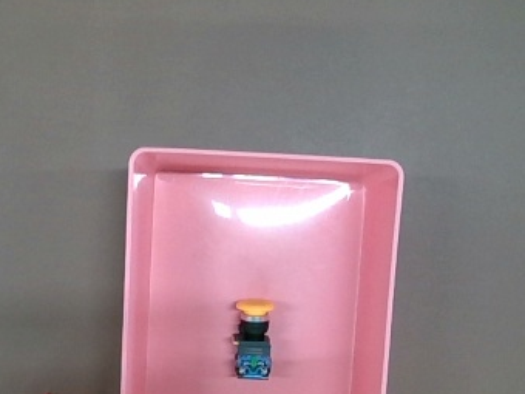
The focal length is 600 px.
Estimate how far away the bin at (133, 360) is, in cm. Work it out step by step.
Physical span ≈ 24.3 cm
Opposite edges: (124, 323), (390, 337)
Span in pixels = √((390 - 124)² + (337 - 323)²) = 266 px
Depth = focal length · physical span / span in pixels = 600 · 24.3 / 266 = 54.8 cm
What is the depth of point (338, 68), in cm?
60.7
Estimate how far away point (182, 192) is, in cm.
62.1
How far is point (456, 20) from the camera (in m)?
0.599
